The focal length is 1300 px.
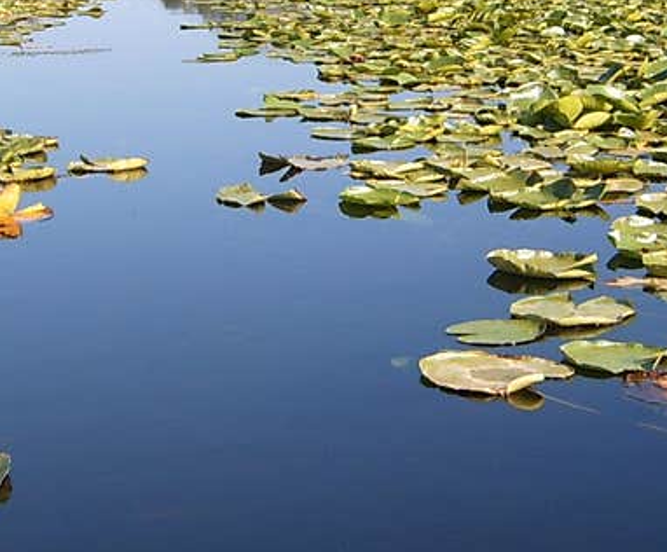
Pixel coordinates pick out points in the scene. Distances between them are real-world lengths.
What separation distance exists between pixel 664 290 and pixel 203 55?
534cm

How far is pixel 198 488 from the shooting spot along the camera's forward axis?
7.99 feet

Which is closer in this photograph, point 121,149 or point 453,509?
point 453,509

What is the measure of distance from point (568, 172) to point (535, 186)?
27 cm

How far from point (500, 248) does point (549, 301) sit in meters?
0.63

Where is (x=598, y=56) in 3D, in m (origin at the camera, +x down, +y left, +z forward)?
(-1.20, -1.44, 7.06)

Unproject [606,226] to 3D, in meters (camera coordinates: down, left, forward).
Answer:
(-0.16, -0.85, 4.09)

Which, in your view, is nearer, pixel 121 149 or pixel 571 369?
pixel 571 369

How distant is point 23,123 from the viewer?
20.3 feet

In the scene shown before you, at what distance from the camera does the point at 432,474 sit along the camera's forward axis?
248cm

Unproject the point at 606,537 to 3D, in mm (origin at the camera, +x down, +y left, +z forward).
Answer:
(438, -460, 2244)

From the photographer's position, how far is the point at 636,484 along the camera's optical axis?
7.95 feet

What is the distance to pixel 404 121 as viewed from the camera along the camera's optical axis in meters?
5.60

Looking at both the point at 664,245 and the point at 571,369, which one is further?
the point at 664,245

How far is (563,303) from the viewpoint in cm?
324

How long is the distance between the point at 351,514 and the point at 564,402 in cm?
67

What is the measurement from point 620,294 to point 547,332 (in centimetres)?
35

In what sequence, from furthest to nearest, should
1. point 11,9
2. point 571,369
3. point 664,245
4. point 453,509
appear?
point 11,9
point 664,245
point 571,369
point 453,509

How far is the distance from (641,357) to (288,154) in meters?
2.56

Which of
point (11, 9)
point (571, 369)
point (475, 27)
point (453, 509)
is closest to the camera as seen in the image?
point (453, 509)

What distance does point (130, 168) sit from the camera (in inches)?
200

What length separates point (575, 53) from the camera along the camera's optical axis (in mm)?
7248

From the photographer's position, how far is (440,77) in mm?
6650
